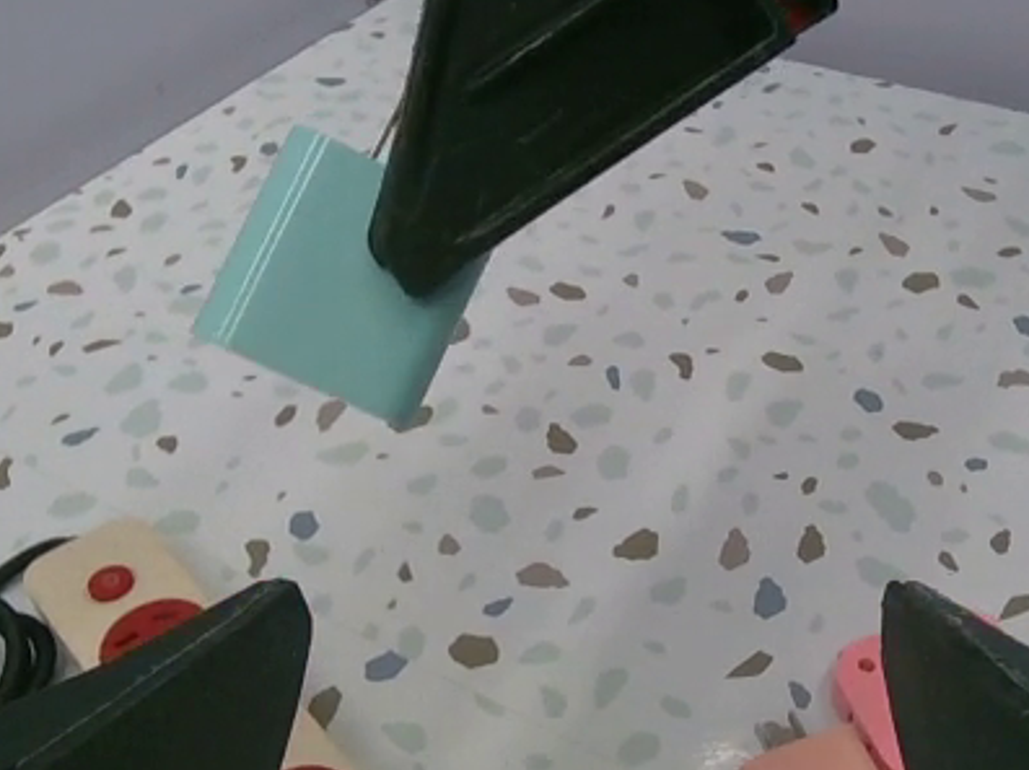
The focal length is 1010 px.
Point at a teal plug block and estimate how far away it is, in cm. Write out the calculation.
Location: (304, 299)
Opposite edges: (244, 229), (453, 325)
Size in the image = √((453 - 244)² + (325 - 229)²) = 230 px
Physical size ≈ 4.0 cm
Distance from the camera = focal length · physical size / size in the image = 1010 · 4.0 / 230 = 17.6 cm
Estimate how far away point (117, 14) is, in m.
0.628
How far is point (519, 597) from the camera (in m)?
0.393
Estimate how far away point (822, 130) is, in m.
0.635
